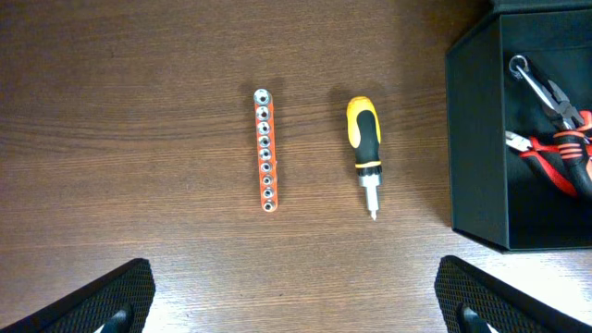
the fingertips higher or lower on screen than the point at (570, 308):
higher
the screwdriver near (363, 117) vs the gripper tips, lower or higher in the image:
higher
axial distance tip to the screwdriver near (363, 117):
0.197 m
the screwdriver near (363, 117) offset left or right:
right by 0.061 m
